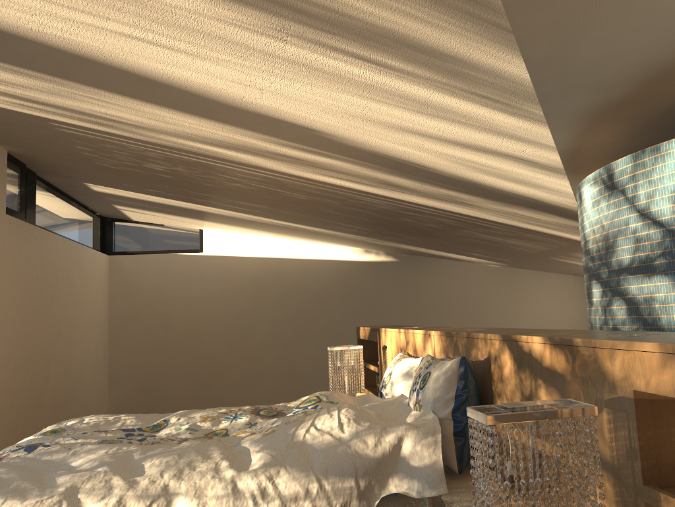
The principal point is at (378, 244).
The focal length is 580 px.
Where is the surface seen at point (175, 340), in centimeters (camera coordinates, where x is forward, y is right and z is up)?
(717, -249, -117)

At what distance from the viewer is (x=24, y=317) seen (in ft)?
15.4

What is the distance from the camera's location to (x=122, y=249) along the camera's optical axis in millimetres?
7277

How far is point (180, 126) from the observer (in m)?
3.48

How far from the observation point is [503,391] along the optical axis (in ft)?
6.86

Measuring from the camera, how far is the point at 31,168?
5009 mm

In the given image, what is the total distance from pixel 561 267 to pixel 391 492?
6059 mm

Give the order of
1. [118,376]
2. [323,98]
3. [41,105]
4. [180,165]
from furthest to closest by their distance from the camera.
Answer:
[118,376]
[180,165]
[41,105]
[323,98]

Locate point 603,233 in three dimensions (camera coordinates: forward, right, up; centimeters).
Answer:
(287, 111, 6)

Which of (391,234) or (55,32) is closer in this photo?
(55,32)

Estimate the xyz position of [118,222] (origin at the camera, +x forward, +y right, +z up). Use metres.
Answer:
(7.31, -3.25, 0.28)

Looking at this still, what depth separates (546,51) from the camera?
2212 millimetres

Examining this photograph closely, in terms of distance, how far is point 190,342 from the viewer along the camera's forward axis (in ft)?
23.6

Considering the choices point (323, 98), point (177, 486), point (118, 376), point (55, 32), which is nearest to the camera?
point (177, 486)

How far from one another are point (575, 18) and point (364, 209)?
11.1ft

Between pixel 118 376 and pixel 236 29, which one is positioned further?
pixel 118 376

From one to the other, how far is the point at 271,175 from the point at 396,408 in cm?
244

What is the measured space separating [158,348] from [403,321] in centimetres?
309

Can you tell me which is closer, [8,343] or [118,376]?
[8,343]

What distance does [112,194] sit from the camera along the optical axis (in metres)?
5.78

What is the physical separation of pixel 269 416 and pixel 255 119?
5.20 ft

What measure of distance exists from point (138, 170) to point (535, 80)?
11.3 ft

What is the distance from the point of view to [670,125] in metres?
2.99
